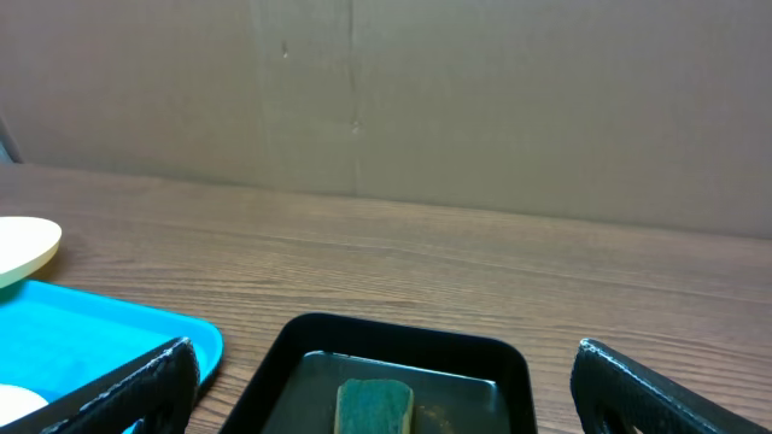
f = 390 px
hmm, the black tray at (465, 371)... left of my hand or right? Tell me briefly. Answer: The lateral correction needed for the black tray at (465, 371) is to the right.
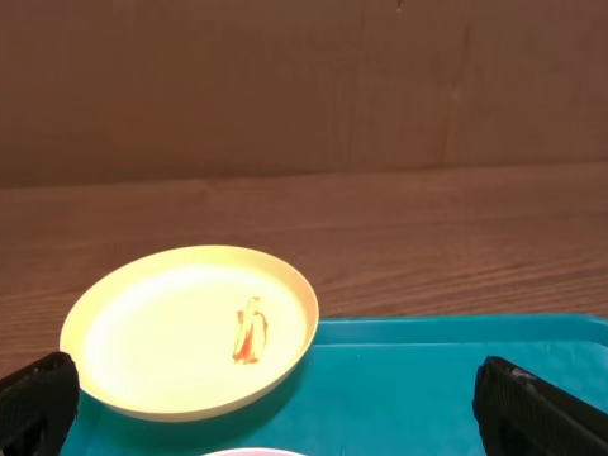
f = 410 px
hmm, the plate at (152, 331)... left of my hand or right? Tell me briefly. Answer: The lateral correction needed for the plate at (152, 331) is to the left.
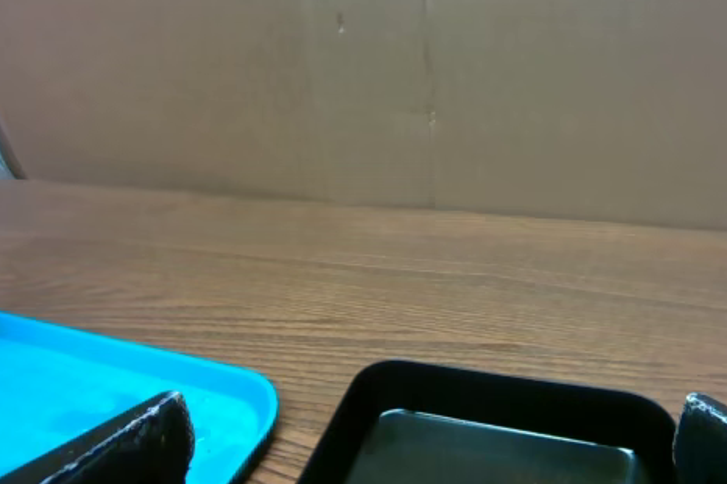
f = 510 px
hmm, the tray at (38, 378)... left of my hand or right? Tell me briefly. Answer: The lateral correction needed for the tray at (38, 378) is to the left.
